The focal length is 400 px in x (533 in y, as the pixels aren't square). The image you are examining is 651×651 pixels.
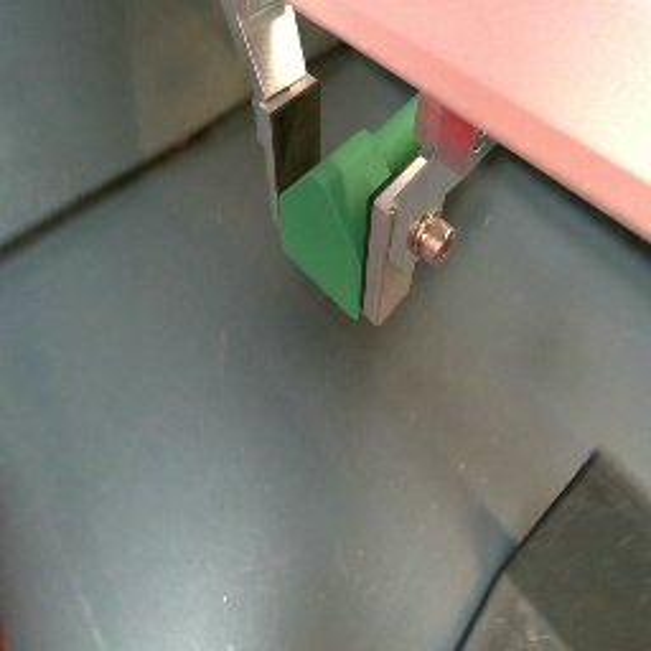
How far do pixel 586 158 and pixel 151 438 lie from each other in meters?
0.142

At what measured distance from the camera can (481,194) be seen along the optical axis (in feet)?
0.697

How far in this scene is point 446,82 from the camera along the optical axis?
0.071 metres

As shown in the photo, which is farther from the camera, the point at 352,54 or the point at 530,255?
the point at 352,54

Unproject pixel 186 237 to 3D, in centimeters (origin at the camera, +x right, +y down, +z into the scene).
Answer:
(-6.3, -3.1, 18.9)

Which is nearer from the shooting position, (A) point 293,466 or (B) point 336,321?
(A) point 293,466

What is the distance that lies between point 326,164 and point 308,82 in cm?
2.4

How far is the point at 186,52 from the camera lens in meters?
0.205

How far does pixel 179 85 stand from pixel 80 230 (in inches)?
2.93

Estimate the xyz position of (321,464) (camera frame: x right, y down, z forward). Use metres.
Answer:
(0.001, 0.038, 0.145)

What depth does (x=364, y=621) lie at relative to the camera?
0.123 metres

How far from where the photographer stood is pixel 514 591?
123 mm

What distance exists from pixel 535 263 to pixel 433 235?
0.382 ft

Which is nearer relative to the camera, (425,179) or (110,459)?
(425,179)

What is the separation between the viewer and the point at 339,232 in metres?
0.125

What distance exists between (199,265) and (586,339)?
175 mm

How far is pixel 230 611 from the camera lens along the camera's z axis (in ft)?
0.403

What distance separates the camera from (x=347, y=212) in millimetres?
123

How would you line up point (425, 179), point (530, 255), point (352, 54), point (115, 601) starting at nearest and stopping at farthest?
point (425, 179) → point (115, 601) → point (530, 255) → point (352, 54)

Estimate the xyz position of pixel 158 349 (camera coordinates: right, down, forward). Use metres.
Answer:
(-0.065, 0.007, 0.162)

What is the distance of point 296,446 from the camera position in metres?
0.147

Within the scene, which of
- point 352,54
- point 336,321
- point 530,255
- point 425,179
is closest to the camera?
point 425,179

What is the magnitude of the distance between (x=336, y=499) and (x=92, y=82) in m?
0.178
